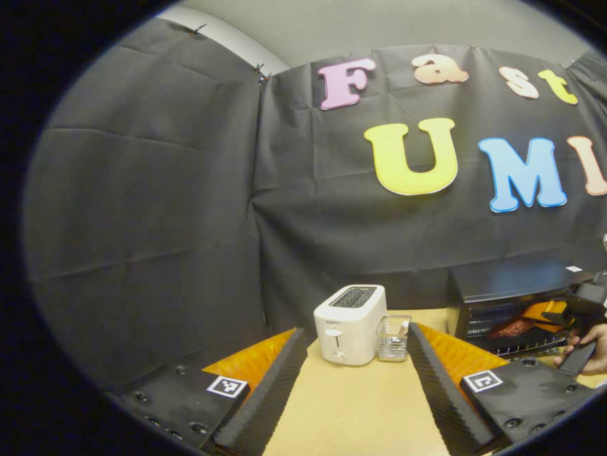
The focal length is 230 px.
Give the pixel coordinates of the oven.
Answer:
(508, 293)

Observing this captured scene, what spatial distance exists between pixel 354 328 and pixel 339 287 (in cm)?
42.0

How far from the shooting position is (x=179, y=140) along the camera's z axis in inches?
26.48

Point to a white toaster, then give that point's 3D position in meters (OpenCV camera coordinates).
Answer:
[350, 324], at (0.090, 0.233, 0.426)

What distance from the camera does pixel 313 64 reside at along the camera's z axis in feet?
3.325

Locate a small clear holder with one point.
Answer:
[393, 336]

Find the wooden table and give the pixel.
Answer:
[355, 418]

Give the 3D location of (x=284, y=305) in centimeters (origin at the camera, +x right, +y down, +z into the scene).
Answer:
(-9.5, 38.7, 93.0)

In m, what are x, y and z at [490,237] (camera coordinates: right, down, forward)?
(0.634, 0.037, 0.564)

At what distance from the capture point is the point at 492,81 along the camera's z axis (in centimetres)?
51.0

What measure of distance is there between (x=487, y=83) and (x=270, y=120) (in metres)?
1.079

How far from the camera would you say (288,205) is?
0.909m

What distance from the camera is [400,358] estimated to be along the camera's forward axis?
0.413 meters

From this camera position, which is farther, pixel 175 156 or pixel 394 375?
pixel 175 156

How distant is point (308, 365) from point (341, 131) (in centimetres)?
96.1

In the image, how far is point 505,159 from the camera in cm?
51.9

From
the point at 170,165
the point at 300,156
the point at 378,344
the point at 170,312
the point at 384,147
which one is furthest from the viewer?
the point at 300,156

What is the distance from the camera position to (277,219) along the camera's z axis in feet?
3.037

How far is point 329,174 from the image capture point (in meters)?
0.848

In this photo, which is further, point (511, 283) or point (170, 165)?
point (170, 165)

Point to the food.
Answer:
[510, 328]

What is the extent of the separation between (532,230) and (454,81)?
81.2 centimetres
